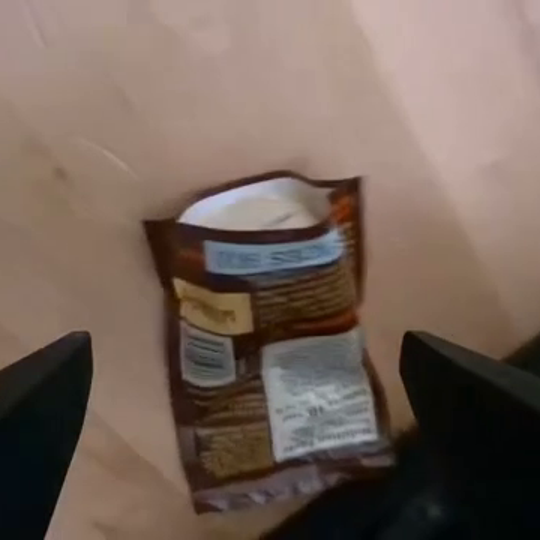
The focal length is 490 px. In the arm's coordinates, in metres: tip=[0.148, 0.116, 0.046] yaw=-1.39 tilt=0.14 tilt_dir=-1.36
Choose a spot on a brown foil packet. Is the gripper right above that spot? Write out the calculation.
Brown foil packet: pixel (260, 257)
Where the gripper would land: (229, 285)
Offset right in the picture: about 0.009 m
Offset up in the picture: about 0.009 m
Picture right, in the arm's axes = (cos(yaw), sin(yaw)) = (cos(-1.39), sin(-1.39)) = (0.180, -0.984)
Picture up, in the arm's axes = (-sin(yaw), cos(yaw)) = (0.984, 0.180)
Move = offset right * picture right + offset up * picture up = 0.009 * (0.180, -0.984) + 0.009 * (0.984, 0.180) = (0.010, -0.007) m
Goal = tip + move = (0.148, 0.116) + (0.010, -0.007) = (0.158, 0.109) m
Length of the move = sqrt(0.010^2 + (-0.007)^2) = 0.012 m
Lined up (within 0.02 m)? 0.012 < 0.02, so yes
